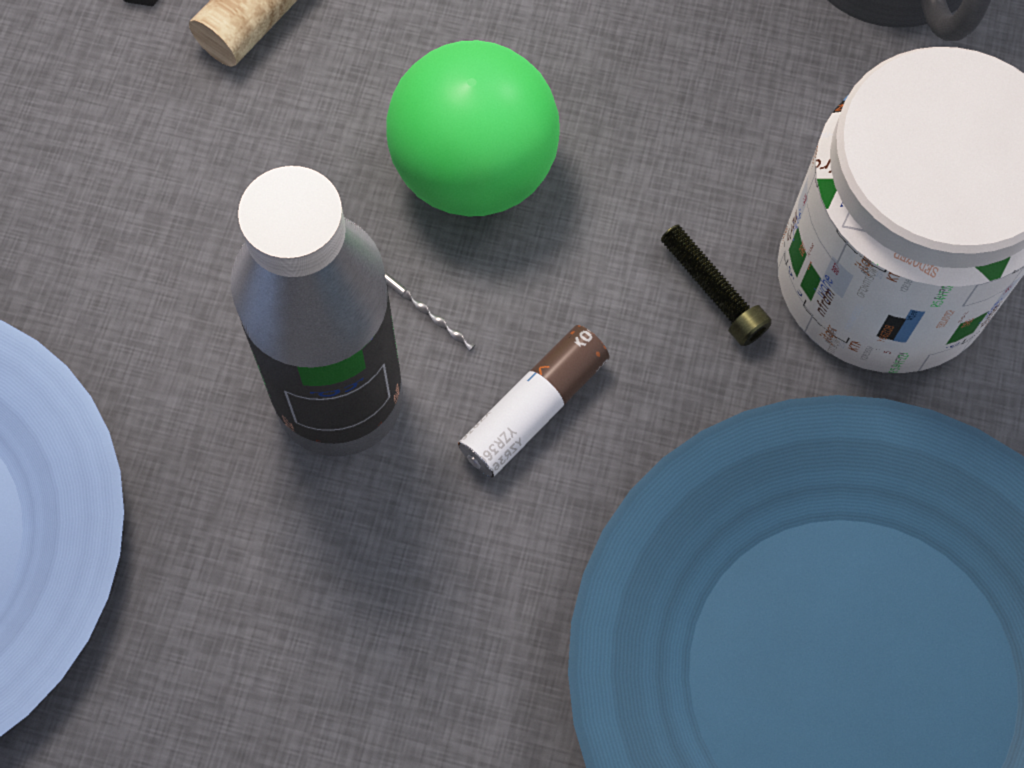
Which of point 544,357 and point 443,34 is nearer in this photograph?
point 544,357

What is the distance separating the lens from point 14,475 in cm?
57.6

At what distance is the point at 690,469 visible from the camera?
56.7 cm

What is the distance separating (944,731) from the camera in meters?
0.55

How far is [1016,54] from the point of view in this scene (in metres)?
0.65

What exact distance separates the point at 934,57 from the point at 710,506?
6.91 inches

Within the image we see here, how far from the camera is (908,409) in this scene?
574 millimetres

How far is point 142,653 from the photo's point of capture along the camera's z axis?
55.7cm

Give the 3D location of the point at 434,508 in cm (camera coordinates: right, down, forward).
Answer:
(-2.9, 4.6, 57.8)

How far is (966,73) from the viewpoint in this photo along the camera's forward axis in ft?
1.73

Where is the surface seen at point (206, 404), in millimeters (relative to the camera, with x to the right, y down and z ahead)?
(-116, 8, 592)

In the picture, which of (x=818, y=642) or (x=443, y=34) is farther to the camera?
(x=443, y=34)

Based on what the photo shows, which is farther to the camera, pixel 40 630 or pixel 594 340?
pixel 594 340

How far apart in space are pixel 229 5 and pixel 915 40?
0.936ft

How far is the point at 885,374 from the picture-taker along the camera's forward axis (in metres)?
0.60

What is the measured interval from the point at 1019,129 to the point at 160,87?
13.40 inches

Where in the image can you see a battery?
(534,400)

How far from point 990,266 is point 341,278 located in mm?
217
